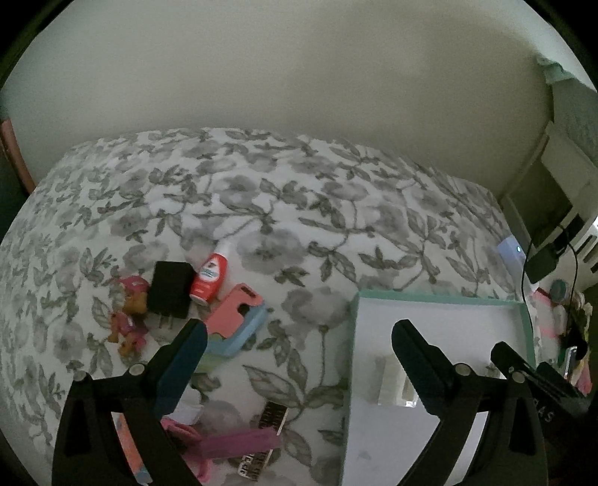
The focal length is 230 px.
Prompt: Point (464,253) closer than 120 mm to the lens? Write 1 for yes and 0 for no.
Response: 0

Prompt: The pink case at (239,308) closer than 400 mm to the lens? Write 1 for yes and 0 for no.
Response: 1

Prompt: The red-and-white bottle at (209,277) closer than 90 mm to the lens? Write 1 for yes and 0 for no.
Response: 0

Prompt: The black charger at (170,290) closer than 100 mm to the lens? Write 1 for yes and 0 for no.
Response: 0

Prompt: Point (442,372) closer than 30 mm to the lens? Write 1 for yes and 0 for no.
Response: 0

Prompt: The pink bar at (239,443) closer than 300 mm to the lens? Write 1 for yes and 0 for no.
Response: 1

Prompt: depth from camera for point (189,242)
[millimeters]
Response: 253

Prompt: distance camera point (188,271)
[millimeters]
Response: 204

